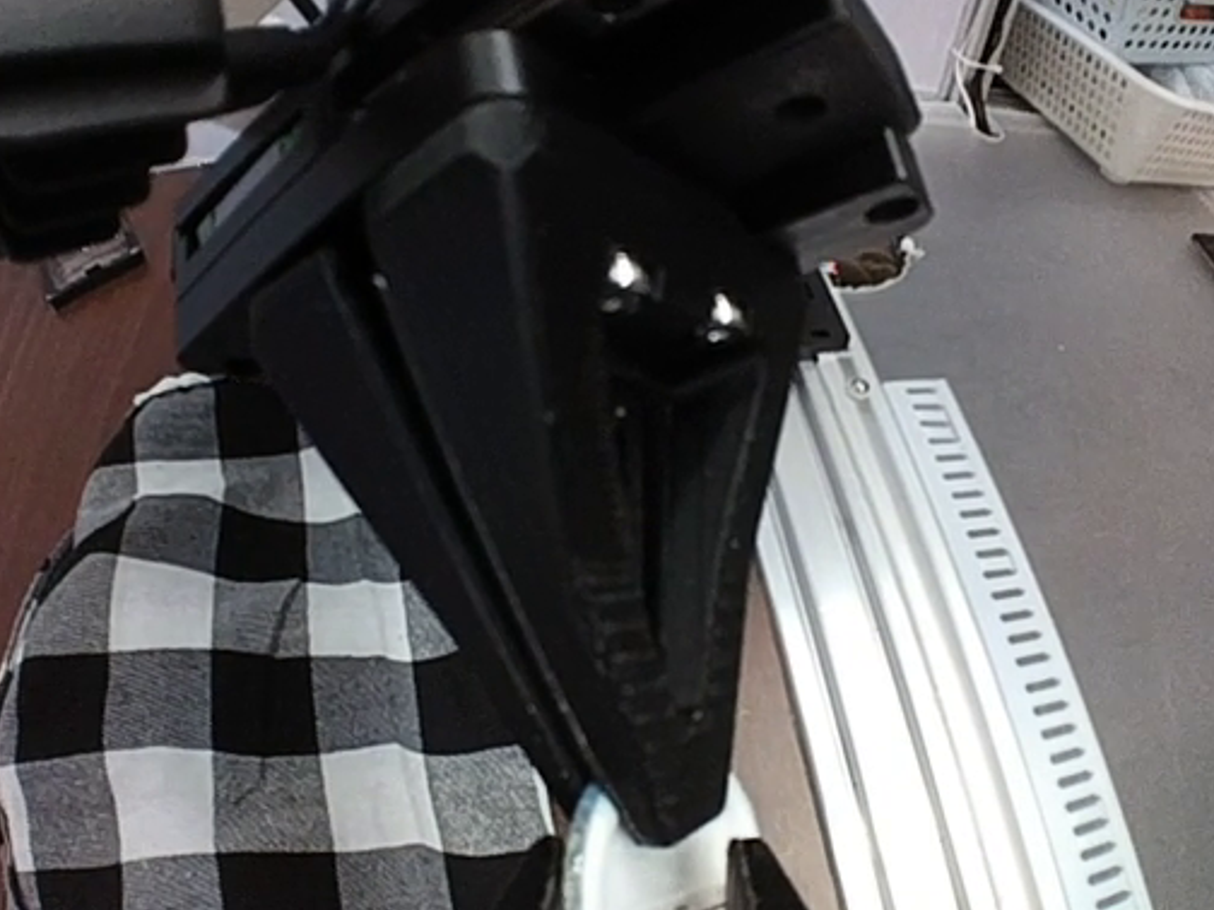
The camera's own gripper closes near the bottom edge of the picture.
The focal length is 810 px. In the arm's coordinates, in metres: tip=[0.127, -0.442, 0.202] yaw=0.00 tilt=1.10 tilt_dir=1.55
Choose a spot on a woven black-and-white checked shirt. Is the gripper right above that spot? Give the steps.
Woven black-and-white checked shirt: at (266, 795)
Where the gripper would land: (651, 873)
Offset right in the picture: about -0.122 m
Offset up in the picture: about 0.041 m
Picture right, in the arm's axes = (cos(yaw), sin(yaw)) = (cos(0.00), sin(0.00)) = (1.000, 0.000)
Picture up, in the arm's axes = (-sin(yaw), cos(yaw)) = (0.000, 1.000)
Move = offset right * picture right + offset up * picture up = -0.122 * (1.000, 0.000) + 0.041 * (0.000, 1.000) = (-0.122, 0.041) m
New position = tip + move = (0.127, -0.442) + (-0.122, 0.041) = (0.005, -0.401) m
Distance to move = sqrt((-0.122)^2 + 0.041^2) = 0.129 m
Lined up (within 0.02 m)? 0.129 >= 0.02, so no
